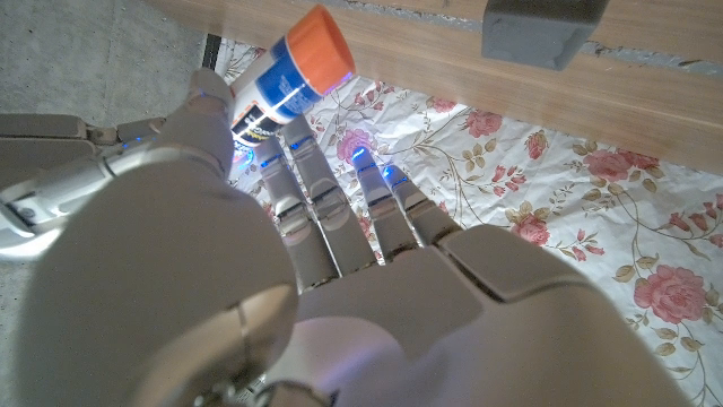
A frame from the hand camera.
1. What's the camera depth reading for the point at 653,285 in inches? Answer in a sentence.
From where the picture was taken, the point at 653,285 is about 15.3 inches away.
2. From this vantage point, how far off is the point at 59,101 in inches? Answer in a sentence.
The point at 59,101 appears at a camera distance of 21.5 inches.
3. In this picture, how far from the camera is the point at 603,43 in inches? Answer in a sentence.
The estimated depth of the point at 603,43 from the camera is 8.3 inches.
